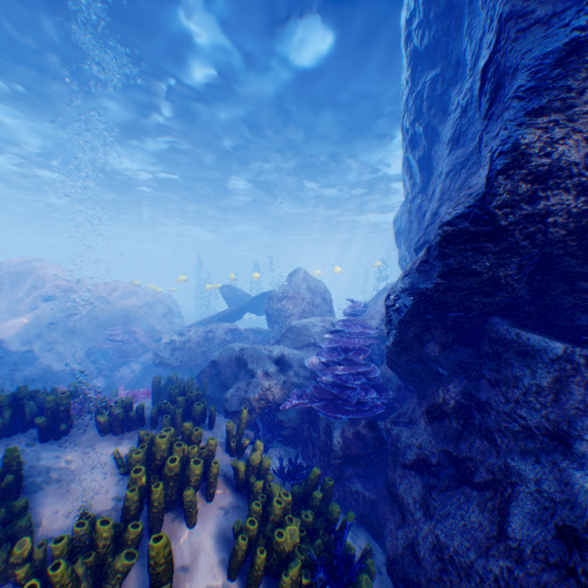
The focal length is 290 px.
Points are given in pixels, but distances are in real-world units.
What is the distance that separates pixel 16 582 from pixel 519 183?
583 cm

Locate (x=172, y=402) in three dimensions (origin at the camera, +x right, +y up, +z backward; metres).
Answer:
(-2.25, -2.01, -5.44)

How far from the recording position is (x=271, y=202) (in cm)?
2859

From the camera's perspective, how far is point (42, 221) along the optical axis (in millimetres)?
41438

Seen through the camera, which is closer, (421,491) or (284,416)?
(421,491)

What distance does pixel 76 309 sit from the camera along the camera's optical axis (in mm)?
14117

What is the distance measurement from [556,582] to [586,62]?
4022 millimetres

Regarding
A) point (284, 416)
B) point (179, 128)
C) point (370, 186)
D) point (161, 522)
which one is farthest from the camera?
point (370, 186)

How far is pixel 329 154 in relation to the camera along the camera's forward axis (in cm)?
1830

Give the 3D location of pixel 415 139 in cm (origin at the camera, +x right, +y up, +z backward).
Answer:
(326, 415, -788)

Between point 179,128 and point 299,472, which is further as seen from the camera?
point 179,128

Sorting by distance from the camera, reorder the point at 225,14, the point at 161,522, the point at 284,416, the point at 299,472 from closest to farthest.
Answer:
the point at 161,522
the point at 299,472
the point at 284,416
the point at 225,14

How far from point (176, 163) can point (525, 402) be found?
22610mm

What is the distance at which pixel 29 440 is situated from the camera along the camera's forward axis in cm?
461

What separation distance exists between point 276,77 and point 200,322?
11.0 metres

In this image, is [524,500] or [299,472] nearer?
[524,500]

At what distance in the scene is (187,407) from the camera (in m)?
5.36

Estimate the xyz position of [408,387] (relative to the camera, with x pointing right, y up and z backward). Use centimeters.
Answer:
(189, -154, -485)

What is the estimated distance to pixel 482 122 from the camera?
350 cm

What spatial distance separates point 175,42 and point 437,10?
891 cm

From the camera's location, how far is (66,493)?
3.69 metres

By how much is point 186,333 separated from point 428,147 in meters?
10.2

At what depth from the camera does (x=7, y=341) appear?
11922 mm
